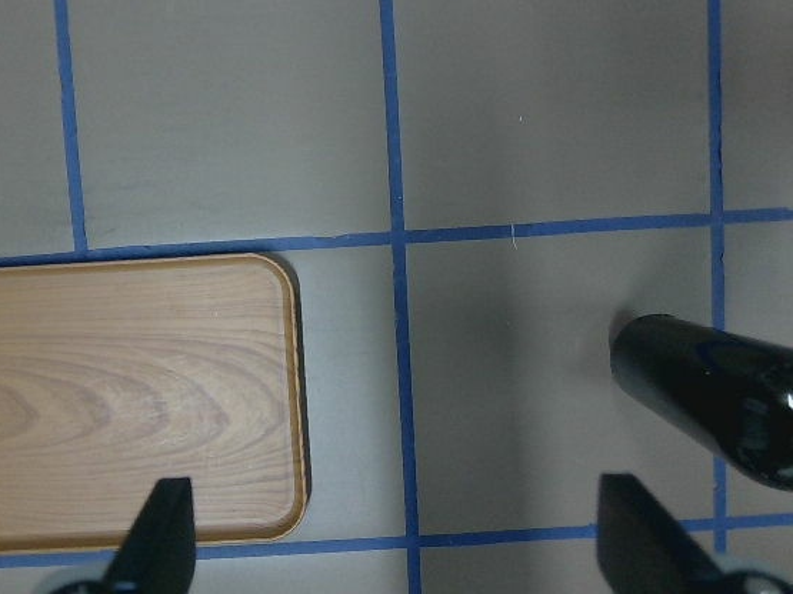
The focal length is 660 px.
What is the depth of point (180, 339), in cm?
51.1
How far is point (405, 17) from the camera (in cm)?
49.4
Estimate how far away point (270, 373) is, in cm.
51.2
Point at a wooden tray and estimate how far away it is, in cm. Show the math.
Pixel: (60, 387)
Opposite edges: (91, 264), (108, 545)
Apparent size = √((108 − 91)² + (545 − 264)²) = 282 px
Actual size ≈ 22.3 cm
Distance = focal length × actual size ÷ apparent size = 660 × 22.3 ÷ 282 = 52.2 cm
